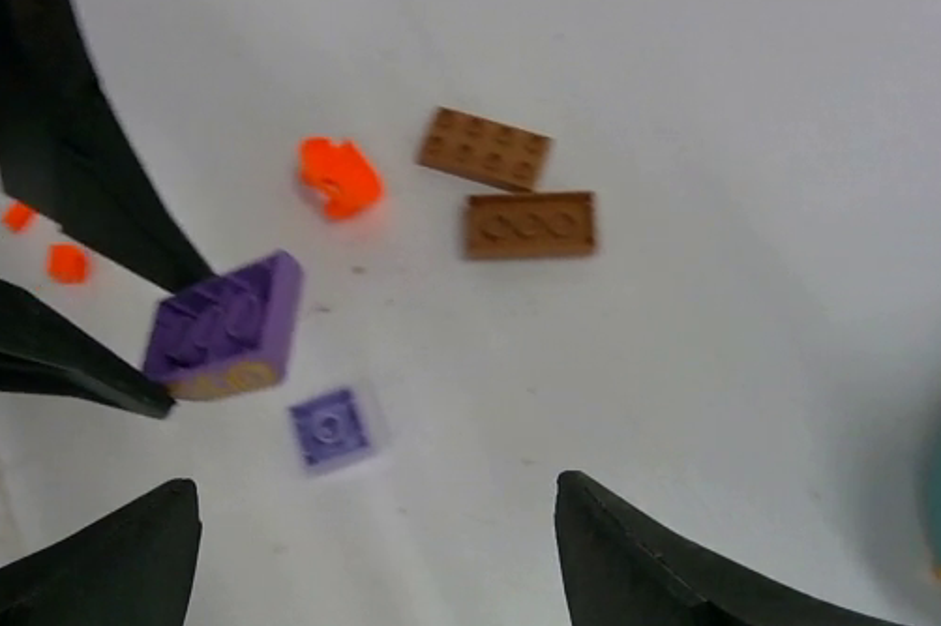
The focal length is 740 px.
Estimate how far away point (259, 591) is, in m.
0.343
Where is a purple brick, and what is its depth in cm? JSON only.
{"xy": [222, 334], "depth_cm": 21.8}
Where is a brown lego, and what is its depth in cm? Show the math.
Location: (467, 147)
Edge pixels: (427, 134), (542, 168)
Size in pixels = √((542 - 427)² + (168 - 134)²) = 120 px
Actual size ≈ 6.2 cm
Depth = focal length × actual size / size in pixels = 740 × 6.2 / 120 = 38.2 cm
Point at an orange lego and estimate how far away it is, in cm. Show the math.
Location: (338, 171)
Edge pixels: (313, 137), (361, 209)
Size in pixels = √((361 - 313)² + (209 - 137)²) = 87 px
Actual size ≈ 4.5 cm
Depth = focal length × actual size / size in pixels = 740 × 4.5 / 87 = 38.3 cm
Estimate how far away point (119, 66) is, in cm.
42.3
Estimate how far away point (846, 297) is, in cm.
35.4
